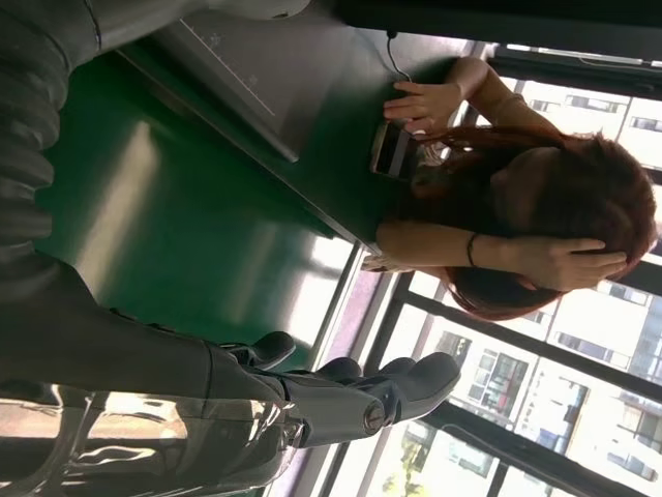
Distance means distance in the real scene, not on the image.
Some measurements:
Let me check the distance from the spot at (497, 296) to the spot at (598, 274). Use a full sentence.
As the crow flies, the spot at (497, 296) to the spot at (598, 274) is 0.13 m.
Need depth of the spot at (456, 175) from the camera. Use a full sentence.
The camera sees the spot at (456, 175) at a depth of 0.75 m.
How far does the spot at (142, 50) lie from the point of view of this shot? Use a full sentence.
Seen from the camera, the spot at (142, 50) lies at a depth of 0.32 m.
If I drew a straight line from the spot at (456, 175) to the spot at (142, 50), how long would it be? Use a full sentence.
Taking depth into account, the spot at (456, 175) and the spot at (142, 50) are 0.55 m apart.
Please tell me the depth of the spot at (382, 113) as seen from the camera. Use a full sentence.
The spot at (382, 113) appears at a camera distance of 0.63 m.
